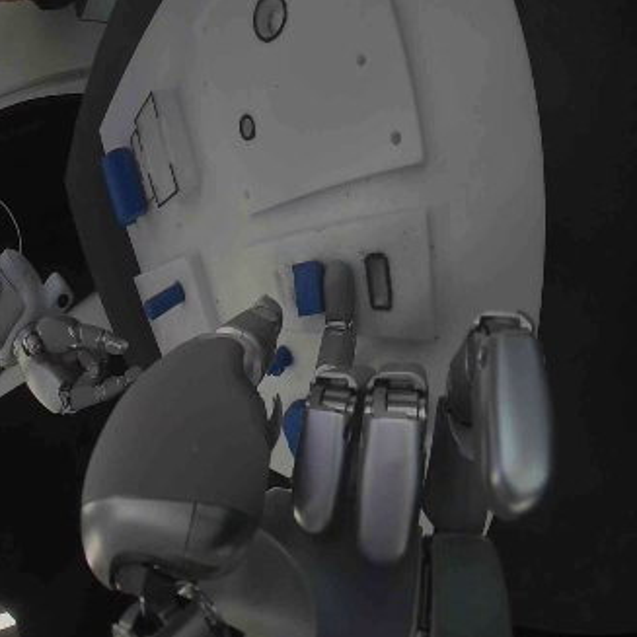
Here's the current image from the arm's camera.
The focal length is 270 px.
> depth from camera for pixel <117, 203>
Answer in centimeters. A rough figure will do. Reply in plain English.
Roughly 20 centimetres from the viewpoint.
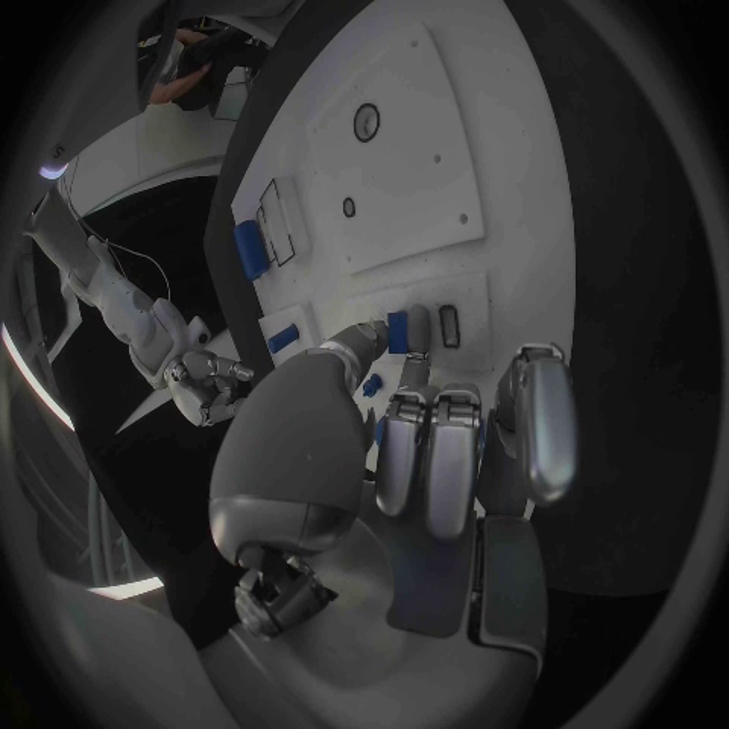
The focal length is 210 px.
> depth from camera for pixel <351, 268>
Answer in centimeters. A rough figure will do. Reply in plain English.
Roughly 16 centimetres from the viewpoint.
